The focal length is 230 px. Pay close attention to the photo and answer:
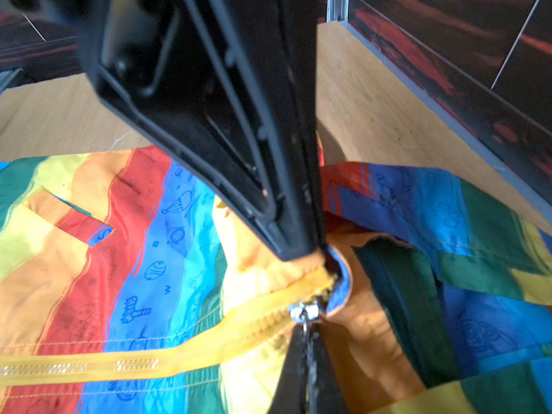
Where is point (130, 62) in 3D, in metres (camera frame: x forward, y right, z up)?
(0.063, -0.037, 0.035)

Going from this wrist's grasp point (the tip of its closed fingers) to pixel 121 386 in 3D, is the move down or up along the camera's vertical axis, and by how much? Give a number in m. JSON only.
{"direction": "down", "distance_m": 0.068}

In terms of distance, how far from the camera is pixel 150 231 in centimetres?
24.7

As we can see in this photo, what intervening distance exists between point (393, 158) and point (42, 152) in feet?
1.584

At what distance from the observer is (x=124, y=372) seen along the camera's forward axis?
177 millimetres

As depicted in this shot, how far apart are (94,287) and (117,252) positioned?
33mm

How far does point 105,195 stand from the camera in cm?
28.6

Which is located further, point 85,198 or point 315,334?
point 85,198

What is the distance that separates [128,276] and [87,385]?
0.075 meters

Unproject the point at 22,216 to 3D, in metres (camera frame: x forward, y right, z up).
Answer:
(0.283, -0.282, -0.010)

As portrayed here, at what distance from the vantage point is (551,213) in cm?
20.3

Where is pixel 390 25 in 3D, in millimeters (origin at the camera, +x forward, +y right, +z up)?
(381, 197, 291)

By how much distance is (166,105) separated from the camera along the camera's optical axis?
70mm

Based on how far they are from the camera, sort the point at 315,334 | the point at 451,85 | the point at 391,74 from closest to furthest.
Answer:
the point at 315,334 < the point at 451,85 < the point at 391,74

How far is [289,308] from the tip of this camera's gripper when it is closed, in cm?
1.4

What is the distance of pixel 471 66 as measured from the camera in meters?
0.265

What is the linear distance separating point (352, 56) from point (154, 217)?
1.364 feet

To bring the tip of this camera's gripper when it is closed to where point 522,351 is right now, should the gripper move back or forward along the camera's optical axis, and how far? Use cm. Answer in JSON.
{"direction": "forward", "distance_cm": 5.6}

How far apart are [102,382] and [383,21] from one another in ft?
1.875

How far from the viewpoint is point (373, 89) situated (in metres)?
0.354

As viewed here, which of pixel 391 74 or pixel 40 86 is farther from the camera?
pixel 40 86

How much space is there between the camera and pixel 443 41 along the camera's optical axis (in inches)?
11.53

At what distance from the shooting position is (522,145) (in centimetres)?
23.2

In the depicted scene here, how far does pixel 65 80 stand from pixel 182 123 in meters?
0.619

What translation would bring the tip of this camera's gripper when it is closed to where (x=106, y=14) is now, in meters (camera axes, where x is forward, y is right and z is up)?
(-0.038, -0.047, 0.092)

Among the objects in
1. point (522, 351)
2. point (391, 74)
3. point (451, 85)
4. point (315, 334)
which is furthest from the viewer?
point (391, 74)
